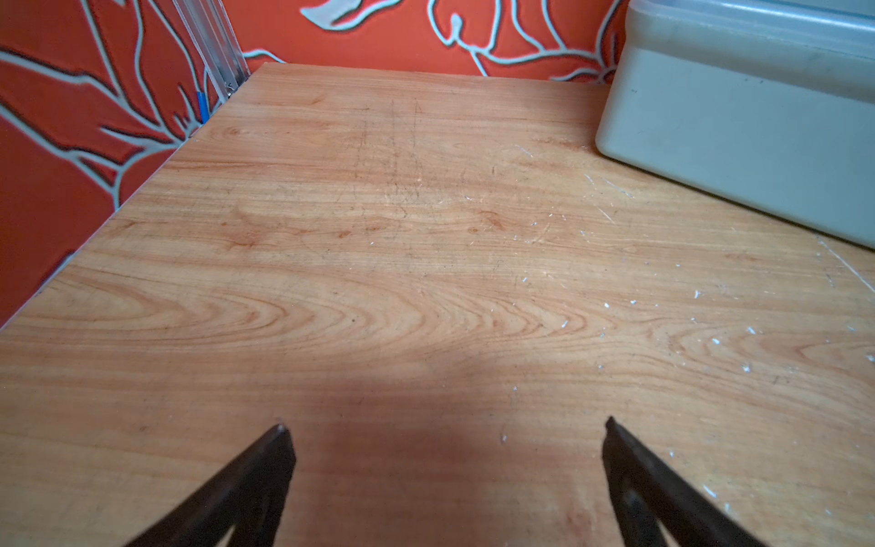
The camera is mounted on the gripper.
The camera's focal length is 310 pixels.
From fingertips to the grey lidded box @ (739, 119), what's the distance? -> Approx. 290 mm.
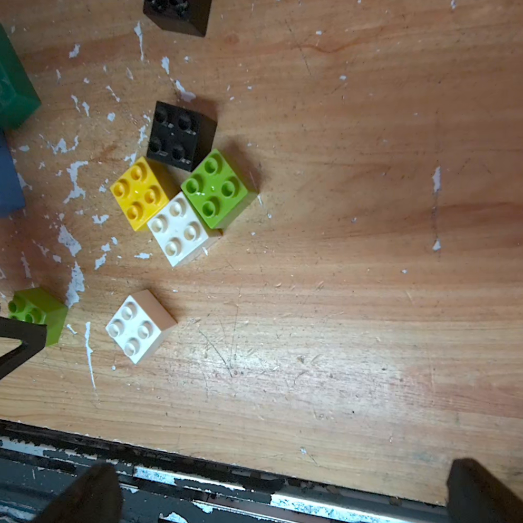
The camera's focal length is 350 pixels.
From fingertips to the loose white brick @ (138, 326), what's the distance? -> Approx. 179 mm.
